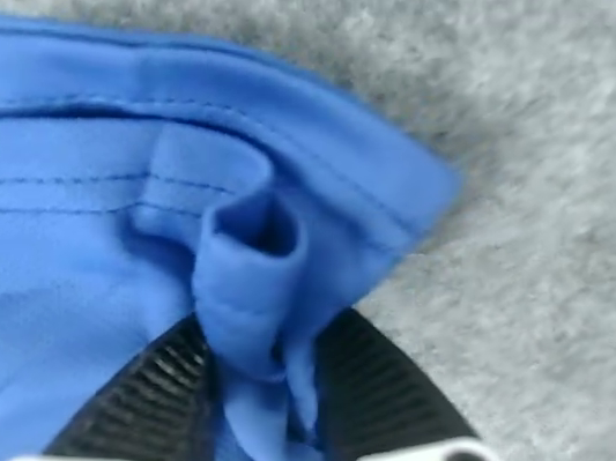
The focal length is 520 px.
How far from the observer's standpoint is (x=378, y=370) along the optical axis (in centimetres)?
10.1

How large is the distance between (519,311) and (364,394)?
2.00 inches

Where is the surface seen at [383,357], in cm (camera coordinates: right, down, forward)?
(1.5, 2.5, 10.4)

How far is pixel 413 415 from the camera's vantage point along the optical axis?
3.53 inches

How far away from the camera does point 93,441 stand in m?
0.084

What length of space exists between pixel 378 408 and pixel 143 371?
0.144 feet

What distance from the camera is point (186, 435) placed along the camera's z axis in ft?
0.285

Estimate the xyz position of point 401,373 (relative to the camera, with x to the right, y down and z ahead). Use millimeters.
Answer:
(18, 27, 99)

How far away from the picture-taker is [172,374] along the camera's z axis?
99 millimetres

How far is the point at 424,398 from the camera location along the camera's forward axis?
93mm

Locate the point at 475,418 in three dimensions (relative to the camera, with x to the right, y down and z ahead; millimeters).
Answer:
(45, 51, 142)

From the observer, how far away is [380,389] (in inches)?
3.79

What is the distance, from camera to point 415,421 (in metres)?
0.089

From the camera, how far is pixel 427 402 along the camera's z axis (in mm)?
92
